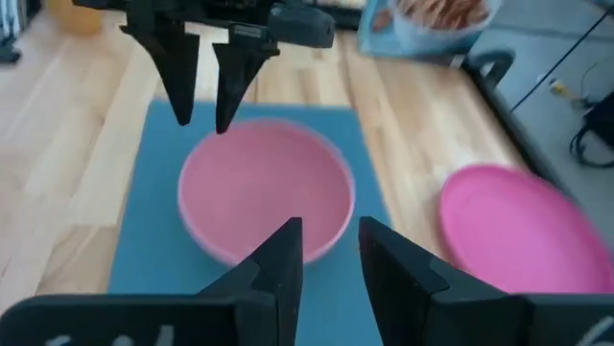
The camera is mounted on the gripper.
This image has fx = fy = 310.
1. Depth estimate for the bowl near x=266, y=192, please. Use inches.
12.1 inches or so.
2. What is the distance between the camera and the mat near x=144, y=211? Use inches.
Looks like 12.2 inches.
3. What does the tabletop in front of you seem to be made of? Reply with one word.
Wood
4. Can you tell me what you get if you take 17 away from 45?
It's 28.
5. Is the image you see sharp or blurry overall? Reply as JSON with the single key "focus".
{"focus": "blurry"}
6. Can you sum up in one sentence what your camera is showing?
A pale pink round dish sits on a blue mat on a table, with a bright pink dish to the right, another black robot gripper reaching in from the top, and my own black gripper fingers at the bottom.
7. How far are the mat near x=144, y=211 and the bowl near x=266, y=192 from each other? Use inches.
approx 4.9 inches
